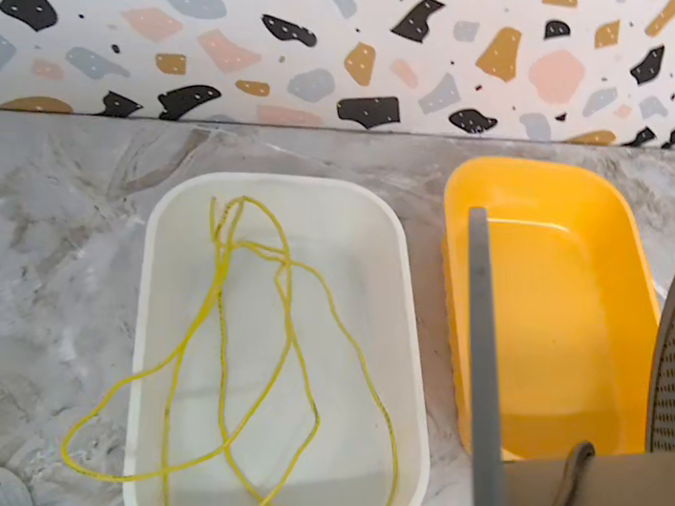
[INFO] the spot at pixel x=516, y=319 z-depth: 50.9 centimeters
[INFO] estimated 3D distance, the spot at pixel x=544, y=347 to the spot at pixel x=131, y=118: 37.1 centimeters
[INFO] farthest of the spot at pixel x=544, y=347 and the spot at pixel x=389, y=93: the spot at pixel x=389, y=93
[INFO] camera range to the spot at pixel x=341, y=8: 53.0 centimeters
[INFO] the spot at pixel x=584, y=248 depth value: 55.0 centimeters
